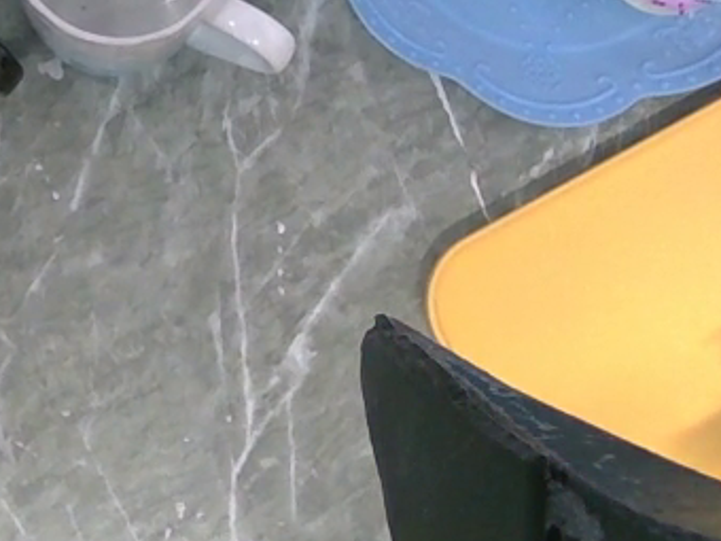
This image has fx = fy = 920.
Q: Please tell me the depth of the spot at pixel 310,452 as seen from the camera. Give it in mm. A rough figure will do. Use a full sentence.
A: In camera coordinates, the spot at pixel 310,452 has a depth of 461 mm.
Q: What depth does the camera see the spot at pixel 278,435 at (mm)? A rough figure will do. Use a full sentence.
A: The spot at pixel 278,435 appears at a camera distance of 456 mm.
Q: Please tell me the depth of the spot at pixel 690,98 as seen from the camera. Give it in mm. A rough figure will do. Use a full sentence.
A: The camera depth at the spot at pixel 690,98 is 515 mm.
